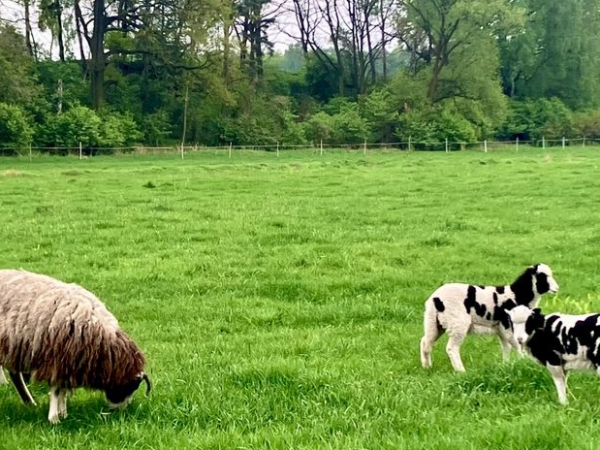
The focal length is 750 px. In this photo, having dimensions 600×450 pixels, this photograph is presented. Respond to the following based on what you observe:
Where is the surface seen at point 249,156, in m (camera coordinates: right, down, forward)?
(-3.54, -4.76, 51.99)

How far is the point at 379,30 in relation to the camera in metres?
77.7

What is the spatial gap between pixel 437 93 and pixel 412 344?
199ft

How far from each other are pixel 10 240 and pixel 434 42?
189 ft

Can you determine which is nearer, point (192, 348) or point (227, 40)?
point (192, 348)

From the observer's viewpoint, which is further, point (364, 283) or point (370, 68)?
point (370, 68)

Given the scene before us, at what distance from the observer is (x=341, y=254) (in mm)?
14615

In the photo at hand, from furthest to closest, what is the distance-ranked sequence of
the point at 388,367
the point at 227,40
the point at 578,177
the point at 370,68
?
1. the point at 370,68
2. the point at 227,40
3. the point at 578,177
4. the point at 388,367

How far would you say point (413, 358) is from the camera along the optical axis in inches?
335

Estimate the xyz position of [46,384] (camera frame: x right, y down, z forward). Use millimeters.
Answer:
(-2491, 1566, 7105)

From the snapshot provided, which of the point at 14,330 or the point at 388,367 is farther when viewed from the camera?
the point at 388,367

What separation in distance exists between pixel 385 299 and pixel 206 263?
151 inches

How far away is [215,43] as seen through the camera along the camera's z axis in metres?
62.8

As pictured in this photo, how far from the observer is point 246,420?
21.0ft

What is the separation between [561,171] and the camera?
32481 millimetres

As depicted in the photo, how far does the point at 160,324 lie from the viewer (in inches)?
393

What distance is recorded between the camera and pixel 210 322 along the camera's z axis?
1008cm

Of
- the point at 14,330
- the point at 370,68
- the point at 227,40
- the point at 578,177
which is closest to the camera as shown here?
the point at 14,330

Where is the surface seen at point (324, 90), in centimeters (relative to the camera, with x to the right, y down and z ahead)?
(245, -1402, 7890)

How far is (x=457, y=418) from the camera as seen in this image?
638 cm

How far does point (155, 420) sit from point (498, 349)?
4.48 m

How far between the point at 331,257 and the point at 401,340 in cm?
519

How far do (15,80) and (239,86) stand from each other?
2016 centimetres
